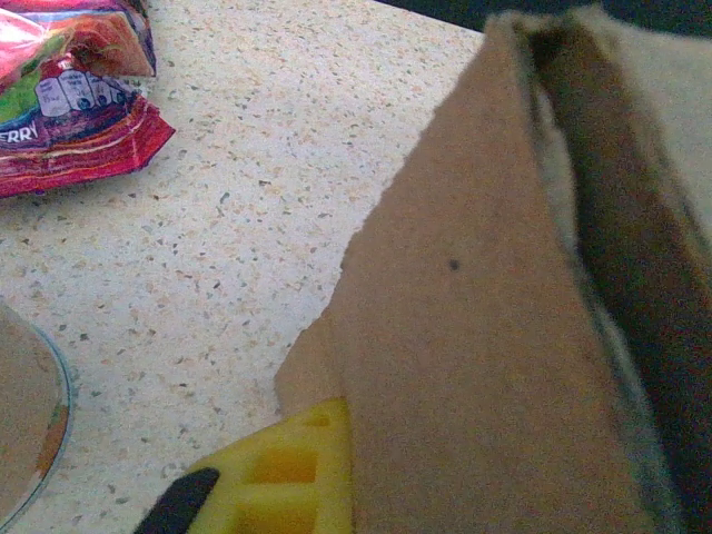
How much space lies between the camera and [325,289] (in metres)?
0.173

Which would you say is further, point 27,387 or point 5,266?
point 5,266

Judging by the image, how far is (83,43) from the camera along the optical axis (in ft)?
0.470

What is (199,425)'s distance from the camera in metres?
0.138

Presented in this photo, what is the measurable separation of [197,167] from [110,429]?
0.107m

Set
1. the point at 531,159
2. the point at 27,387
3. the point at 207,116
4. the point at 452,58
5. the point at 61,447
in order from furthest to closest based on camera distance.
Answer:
1. the point at 452,58
2. the point at 207,116
3. the point at 61,447
4. the point at 27,387
5. the point at 531,159

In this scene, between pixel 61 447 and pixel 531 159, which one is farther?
pixel 61 447

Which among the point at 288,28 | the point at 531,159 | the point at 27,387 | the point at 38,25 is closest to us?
the point at 531,159

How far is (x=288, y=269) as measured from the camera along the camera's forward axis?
17.3 cm

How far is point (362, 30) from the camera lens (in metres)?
0.262

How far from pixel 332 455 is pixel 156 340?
3.87 inches

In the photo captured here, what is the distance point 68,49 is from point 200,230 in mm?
72

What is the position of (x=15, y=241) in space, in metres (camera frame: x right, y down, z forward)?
(-0.119, -0.009, 0.149)

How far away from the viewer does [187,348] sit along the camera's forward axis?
14.8 centimetres

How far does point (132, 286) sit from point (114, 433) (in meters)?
0.049

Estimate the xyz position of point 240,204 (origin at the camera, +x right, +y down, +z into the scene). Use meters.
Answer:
(-0.048, -0.026, 0.181)

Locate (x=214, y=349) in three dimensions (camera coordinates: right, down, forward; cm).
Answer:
(-4.9, 2.9, 15.0)

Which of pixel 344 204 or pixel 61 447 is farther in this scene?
pixel 344 204

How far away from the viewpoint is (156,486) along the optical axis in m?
0.127

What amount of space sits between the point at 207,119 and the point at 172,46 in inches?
2.03

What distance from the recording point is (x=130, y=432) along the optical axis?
13.2 centimetres

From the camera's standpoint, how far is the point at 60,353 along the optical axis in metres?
0.136

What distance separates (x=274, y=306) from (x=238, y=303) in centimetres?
1.3
